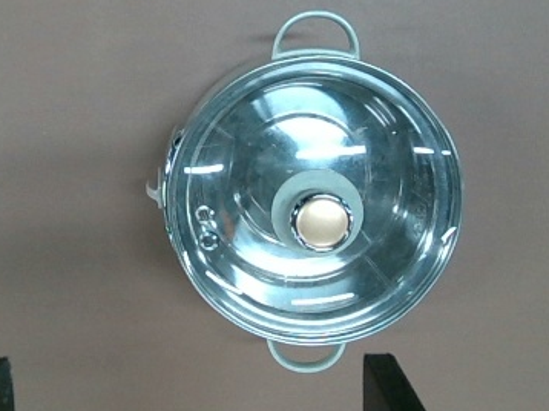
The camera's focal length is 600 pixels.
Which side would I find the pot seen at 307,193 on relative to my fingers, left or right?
right

